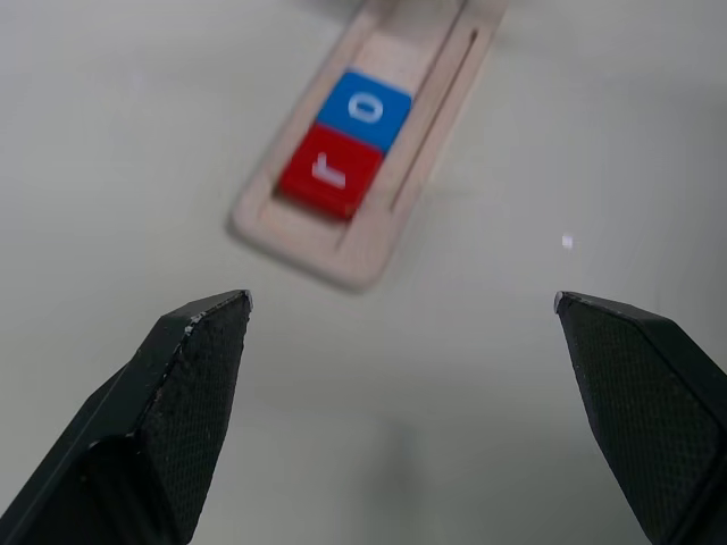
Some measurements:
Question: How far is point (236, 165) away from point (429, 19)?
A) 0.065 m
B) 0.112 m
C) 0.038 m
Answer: B)

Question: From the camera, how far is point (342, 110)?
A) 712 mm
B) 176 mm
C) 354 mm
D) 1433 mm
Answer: B)

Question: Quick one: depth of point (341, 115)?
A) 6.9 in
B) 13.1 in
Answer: A)

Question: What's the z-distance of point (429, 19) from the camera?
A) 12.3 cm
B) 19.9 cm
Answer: B)

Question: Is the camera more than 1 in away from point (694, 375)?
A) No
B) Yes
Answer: B)

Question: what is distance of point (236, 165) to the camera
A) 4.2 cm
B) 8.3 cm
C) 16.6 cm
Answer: C)

